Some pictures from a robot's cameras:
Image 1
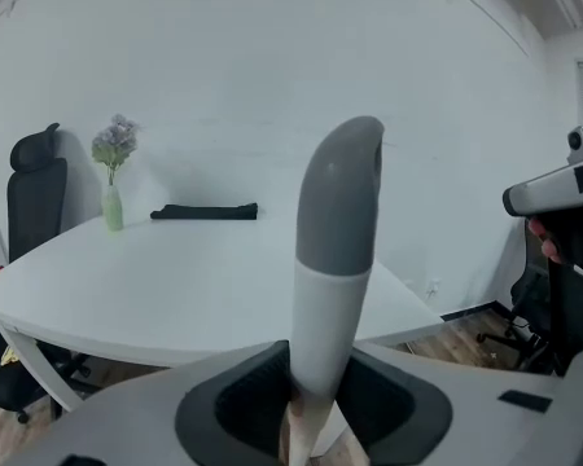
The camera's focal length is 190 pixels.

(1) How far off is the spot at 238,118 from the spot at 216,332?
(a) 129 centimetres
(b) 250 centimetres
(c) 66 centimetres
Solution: c
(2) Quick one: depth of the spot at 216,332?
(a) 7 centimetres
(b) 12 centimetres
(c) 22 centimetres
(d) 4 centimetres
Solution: c
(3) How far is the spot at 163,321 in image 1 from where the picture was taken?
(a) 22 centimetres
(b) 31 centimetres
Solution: a
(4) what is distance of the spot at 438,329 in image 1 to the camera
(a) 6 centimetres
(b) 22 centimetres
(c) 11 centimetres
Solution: b
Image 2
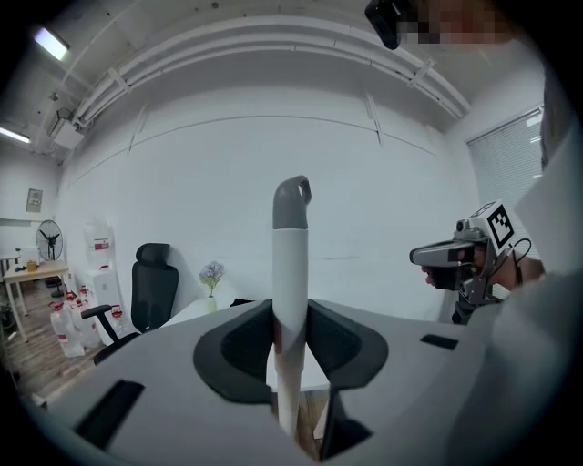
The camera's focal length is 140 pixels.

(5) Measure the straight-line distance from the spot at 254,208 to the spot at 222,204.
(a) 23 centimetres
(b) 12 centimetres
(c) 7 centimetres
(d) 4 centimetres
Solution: a
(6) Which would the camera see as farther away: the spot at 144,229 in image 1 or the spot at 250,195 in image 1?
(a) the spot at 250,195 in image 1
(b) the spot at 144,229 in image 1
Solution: a
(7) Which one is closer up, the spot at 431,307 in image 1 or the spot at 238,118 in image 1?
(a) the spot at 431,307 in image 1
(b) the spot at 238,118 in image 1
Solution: b
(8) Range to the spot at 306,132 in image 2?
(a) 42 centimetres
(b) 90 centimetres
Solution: b
